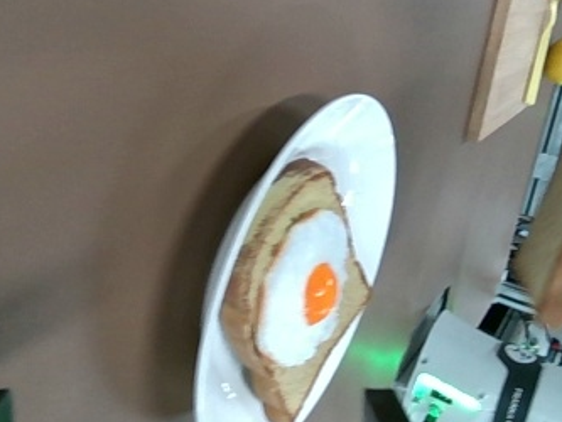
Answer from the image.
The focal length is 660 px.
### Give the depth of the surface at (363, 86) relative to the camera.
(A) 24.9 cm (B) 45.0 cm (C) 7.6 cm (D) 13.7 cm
(B)

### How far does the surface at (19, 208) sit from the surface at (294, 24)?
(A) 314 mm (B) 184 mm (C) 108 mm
(B)

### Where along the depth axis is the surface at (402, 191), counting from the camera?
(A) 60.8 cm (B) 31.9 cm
(A)

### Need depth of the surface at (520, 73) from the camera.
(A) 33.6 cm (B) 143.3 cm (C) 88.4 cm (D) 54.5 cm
(C)

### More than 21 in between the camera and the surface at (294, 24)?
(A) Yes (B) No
(B)

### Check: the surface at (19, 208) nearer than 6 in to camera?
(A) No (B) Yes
(A)

